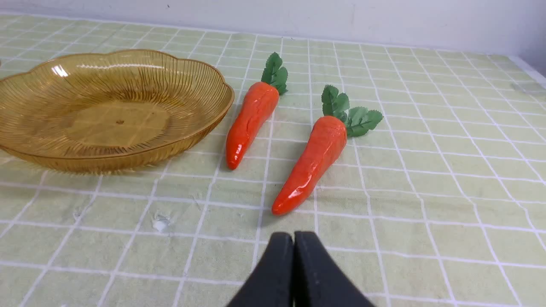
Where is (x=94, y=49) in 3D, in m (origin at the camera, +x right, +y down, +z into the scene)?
(-0.285, -0.169, 0.593)

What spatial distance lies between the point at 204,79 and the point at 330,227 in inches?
9.98

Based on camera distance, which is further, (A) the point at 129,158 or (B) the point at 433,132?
(B) the point at 433,132

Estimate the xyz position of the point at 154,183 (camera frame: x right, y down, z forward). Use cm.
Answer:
(-11.6, 2.1, 35.5)

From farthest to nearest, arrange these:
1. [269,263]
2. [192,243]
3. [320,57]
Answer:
[320,57], [192,243], [269,263]

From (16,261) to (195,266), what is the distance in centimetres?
12.6

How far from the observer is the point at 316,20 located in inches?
27.81

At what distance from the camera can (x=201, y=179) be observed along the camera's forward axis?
1.201ft

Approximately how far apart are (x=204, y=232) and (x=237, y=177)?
75 millimetres

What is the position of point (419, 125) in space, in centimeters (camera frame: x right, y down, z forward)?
(17.5, -4.4, 49.0)

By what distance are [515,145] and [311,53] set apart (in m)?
0.339

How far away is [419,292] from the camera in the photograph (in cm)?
28.5

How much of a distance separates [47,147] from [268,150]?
21.5cm

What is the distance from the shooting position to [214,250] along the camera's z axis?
299 mm

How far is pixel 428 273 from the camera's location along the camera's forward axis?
0.301 m

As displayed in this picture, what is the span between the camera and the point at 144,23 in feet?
2.321

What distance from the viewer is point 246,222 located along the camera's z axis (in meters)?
0.327

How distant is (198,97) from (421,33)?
1.511ft

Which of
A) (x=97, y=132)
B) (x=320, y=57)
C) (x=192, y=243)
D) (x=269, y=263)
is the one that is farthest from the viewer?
(x=320, y=57)

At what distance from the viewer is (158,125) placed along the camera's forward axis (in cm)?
43.4

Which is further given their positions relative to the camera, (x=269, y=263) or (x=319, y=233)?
(x=319, y=233)

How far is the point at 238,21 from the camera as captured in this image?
0.710 metres

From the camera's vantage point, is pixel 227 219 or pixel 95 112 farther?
pixel 95 112
